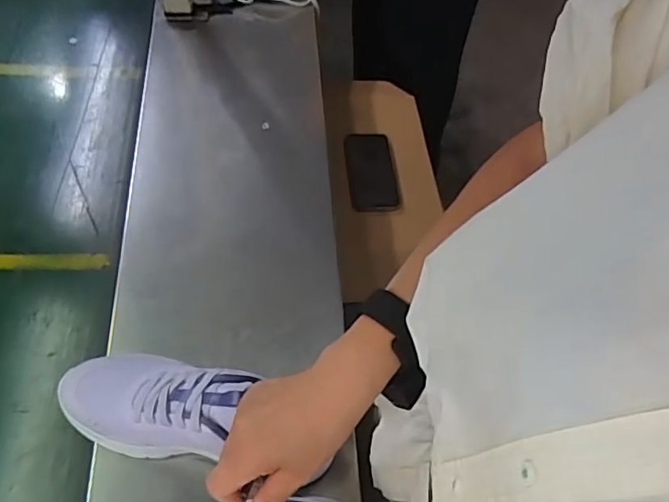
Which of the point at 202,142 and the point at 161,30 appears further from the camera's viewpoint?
the point at 161,30

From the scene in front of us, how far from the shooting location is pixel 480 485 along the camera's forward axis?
0.286m

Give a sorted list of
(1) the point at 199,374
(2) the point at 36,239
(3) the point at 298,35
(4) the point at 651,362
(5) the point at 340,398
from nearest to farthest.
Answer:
1. (4) the point at 651,362
2. (5) the point at 340,398
3. (1) the point at 199,374
4. (2) the point at 36,239
5. (3) the point at 298,35

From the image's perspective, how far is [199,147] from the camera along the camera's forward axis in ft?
2.435

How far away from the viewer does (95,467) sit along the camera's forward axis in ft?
1.631

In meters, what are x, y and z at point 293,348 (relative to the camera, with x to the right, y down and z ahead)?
(-0.049, 0.115, 0.630)

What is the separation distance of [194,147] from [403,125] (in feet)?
1.347

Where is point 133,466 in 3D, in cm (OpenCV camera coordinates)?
(-19.6, 20.9, 50.9)

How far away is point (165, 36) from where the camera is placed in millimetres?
844

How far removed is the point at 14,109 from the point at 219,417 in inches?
23.74

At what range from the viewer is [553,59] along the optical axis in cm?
27.5

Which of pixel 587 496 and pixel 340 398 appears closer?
pixel 587 496

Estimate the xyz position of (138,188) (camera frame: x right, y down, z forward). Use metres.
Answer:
(-0.256, -0.080, 0.703)

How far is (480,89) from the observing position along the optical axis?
170.4cm

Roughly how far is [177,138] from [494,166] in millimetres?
497

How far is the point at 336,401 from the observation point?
36.6 centimetres

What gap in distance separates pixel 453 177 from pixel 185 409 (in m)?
1.415

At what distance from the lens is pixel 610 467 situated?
0.673 feet

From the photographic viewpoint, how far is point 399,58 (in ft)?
4.856

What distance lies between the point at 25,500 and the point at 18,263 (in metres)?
0.278

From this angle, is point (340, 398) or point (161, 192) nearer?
point (340, 398)

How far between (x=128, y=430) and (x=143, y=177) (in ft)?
1.147

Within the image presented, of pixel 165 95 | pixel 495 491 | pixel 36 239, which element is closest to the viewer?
pixel 495 491
